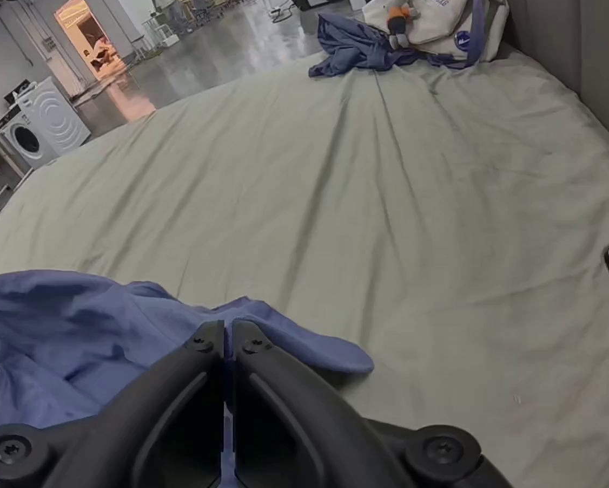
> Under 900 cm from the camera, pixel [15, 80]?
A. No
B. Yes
B
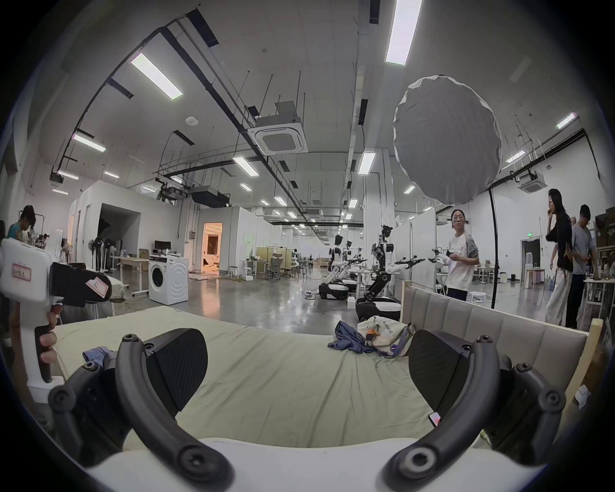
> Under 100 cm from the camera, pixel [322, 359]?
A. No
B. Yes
B
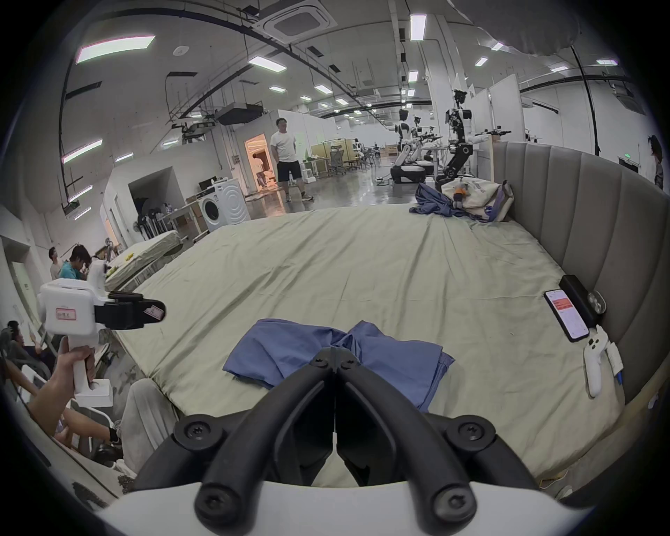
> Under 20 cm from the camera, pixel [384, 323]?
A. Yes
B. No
B
